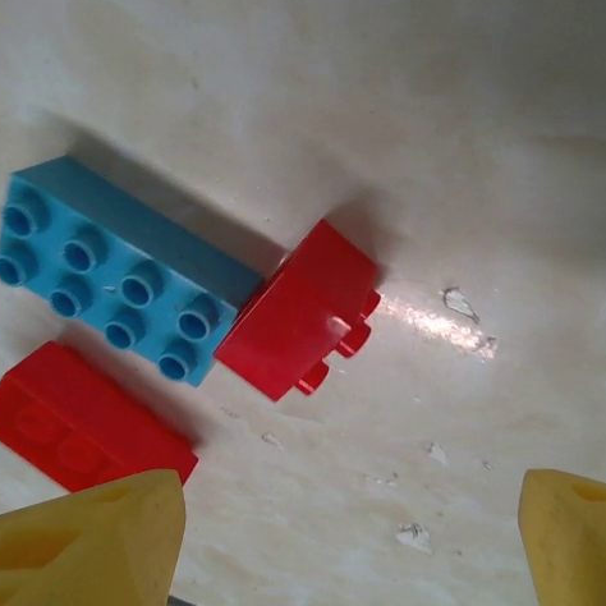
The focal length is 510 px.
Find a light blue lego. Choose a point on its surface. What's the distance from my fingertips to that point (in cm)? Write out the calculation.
Where the fingertips would meet: pixel (352, 494), depth ≈ 9.3 cm
Light blue lego: pixel (114, 266), depth ≈ 12.6 cm
Forward = object depth − fingertip depth = 12.6 − 9.3 = 3.3 cm
Right of the fingertips ≈ -6.0 cm
Down from the fingertips ≈ -4.5 cm
Total distance = √(forward² + right² + down²) = √(3.3² + (-6.0)² + (-4.5)²) = 8.2 cm
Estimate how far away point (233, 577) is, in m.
0.22
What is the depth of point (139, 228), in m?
0.13
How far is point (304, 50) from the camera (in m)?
0.11
